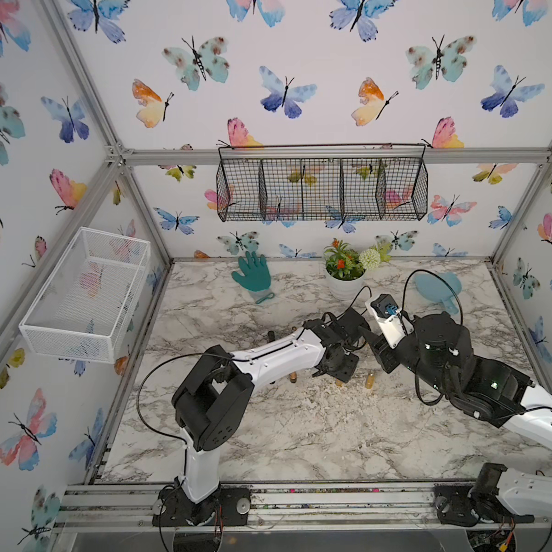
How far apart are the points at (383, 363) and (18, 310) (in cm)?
64.1
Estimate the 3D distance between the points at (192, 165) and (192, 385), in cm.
72.4
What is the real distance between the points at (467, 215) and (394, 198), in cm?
27.6
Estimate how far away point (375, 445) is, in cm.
84.2
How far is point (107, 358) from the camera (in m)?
0.674
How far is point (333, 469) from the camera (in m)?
0.809
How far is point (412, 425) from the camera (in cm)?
87.0
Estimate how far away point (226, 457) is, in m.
0.823
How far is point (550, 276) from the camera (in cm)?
98.8
